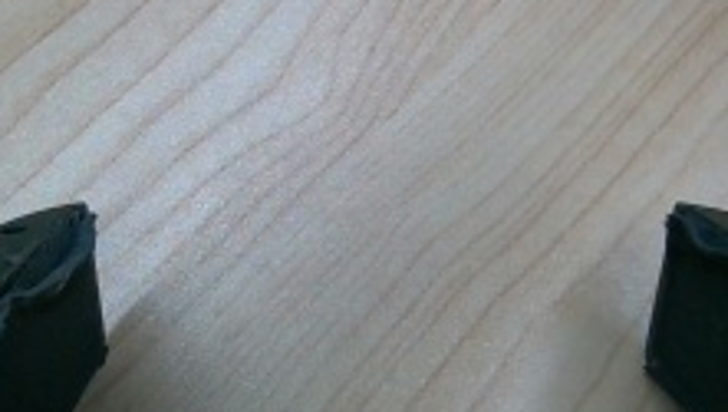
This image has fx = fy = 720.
Estimate the distance between the camera and the spot at pixel (x=354, y=337).
10.2 centimetres.
How far away does the spot at pixel (x=311, y=206) sit from the point where this was shot?
11.3 centimetres.
What distance separates the spot at pixel (x=311, y=209) from the camera?
11.2 centimetres.
What is the depth value of the spot at pixel (x=634, y=212)?
11.4 centimetres.
